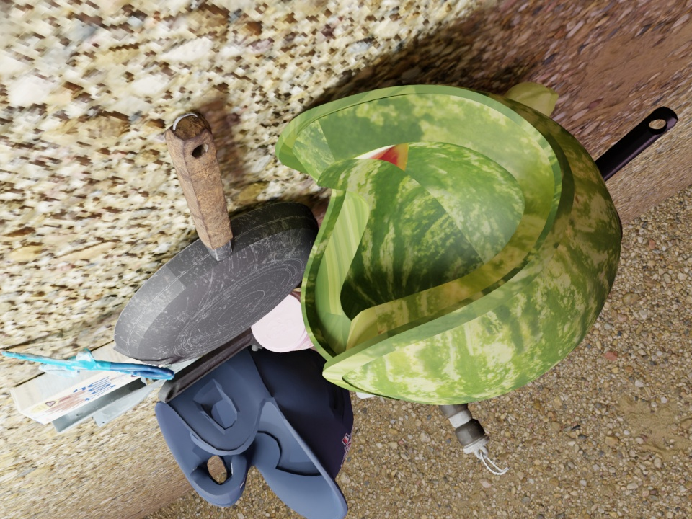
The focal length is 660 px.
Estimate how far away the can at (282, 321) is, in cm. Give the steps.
Edges: (294, 290), (309, 348)
True size across the line of sight ≈ 6.6 cm
Apparent size = sqrt((309 - 294)^2 + (348 - 290)^2) = 60 px
Depth = focal length * true size / apparent size = 660 * 6.6 / 60 = 72.6 cm
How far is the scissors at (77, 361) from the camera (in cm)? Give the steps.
Edges: (1, 353), (174, 373)
True size across the line of sight ≈ 14.6 cm
Apparent size = sqrt((174 - 1)^2 + (373 - 353)^2) = 174 px
Depth = focal length * true size / apparent size = 660 * 14.6 / 174 = 55.4 cm
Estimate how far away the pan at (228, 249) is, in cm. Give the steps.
Edges: (203, 116), (139, 361)
True size across the line of sight ≈ 19.5 cm
Apparent size = sqrt((203 - 139)^2 + (361 - 116)^2) = 253 px
Depth = focal length * true size / apparent size = 660 * 19.5 / 253 = 50.9 cm
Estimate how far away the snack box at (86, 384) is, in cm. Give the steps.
Edges: (11, 391), (168, 377)
True size across the line of sight ≈ 15.5 cm
Apparent size = sqrt((168 - 11)^2 + (391 - 377)^2) = 158 px
Depth = focal length * true size / apparent size = 660 * 15.5 / 158 = 64.7 cm
